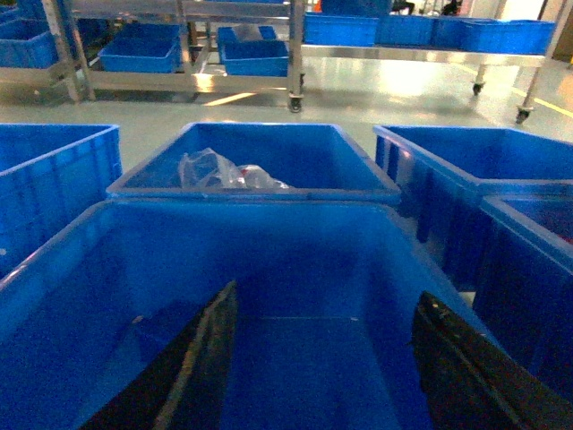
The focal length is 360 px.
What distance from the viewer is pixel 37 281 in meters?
0.272

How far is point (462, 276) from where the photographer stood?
1.616 ft

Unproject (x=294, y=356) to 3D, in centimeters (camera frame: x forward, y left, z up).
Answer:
(40.3, 0.1, -14.8)

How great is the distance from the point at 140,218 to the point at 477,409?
394 millimetres

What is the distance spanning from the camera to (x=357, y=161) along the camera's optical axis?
0.600m

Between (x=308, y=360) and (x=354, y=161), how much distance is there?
360 millimetres

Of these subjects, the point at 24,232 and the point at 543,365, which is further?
the point at 24,232

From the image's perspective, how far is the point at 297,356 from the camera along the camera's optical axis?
1.319 feet

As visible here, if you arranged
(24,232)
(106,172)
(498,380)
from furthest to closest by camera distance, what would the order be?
(106,172) > (24,232) > (498,380)

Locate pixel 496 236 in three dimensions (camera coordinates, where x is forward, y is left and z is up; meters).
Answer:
(0.397, -0.221, -0.014)

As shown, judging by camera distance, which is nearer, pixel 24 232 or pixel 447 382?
pixel 447 382

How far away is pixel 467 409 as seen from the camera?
0.072m

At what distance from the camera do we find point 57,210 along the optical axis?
59.1 cm

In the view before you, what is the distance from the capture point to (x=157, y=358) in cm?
7.6

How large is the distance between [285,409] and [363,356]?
0.346 feet

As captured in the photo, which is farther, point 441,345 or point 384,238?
point 384,238

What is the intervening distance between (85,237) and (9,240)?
0.806 feet

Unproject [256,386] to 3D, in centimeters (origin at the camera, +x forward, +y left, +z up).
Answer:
(37.1, 3.9, -16.7)

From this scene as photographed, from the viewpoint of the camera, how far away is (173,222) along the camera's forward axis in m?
0.406

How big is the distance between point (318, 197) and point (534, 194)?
26.4cm

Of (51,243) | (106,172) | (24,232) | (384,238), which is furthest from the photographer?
(106,172)

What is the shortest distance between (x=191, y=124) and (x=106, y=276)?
0.507 meters

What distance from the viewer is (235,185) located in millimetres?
630
